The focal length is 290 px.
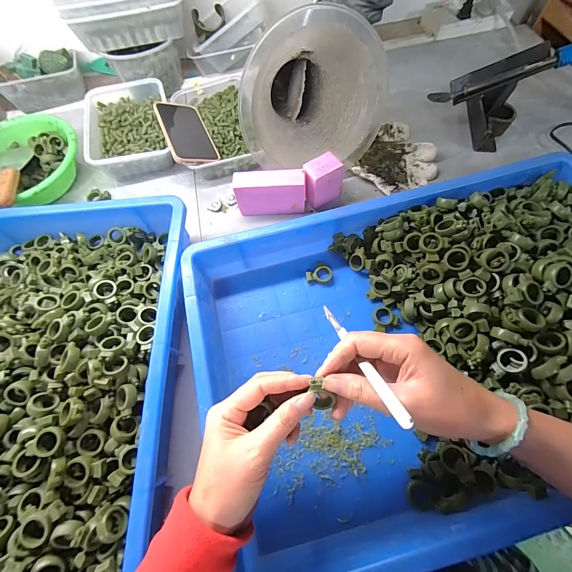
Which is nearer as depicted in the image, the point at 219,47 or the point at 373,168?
the point at 373,168

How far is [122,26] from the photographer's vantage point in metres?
0.519

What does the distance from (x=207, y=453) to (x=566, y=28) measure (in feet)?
3.606

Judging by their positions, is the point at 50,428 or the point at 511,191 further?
the point at 511,191

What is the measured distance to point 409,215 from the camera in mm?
398

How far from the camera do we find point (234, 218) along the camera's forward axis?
49.6cm

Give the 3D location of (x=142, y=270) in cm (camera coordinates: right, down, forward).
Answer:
(-20.4, -2.2, 41.2)

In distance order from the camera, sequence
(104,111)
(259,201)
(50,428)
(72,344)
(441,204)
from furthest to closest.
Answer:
(104,111)
(259,201)
(441,204)
(72,344)
(50,428)

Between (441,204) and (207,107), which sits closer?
(441,204)

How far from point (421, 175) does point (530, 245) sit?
0.726 feet

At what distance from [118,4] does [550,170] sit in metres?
0.735

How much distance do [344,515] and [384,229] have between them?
13.48 inches

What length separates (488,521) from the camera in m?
0.256

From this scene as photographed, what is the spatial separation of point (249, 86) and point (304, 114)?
19.0 cm

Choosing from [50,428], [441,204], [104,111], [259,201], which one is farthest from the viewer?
[104,111]

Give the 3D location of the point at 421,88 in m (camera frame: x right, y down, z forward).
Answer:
(0.281, -0.411, 0.603)

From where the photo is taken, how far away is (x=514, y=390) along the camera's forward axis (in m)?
0.303

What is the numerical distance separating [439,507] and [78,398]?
0.393 metres

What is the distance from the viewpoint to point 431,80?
2.067ft

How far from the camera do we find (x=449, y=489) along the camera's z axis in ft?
0.956

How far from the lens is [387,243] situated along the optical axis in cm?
40.0

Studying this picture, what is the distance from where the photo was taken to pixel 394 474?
328 millimetres

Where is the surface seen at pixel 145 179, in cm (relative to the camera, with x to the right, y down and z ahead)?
(-26.6, -20.2, 54.8)
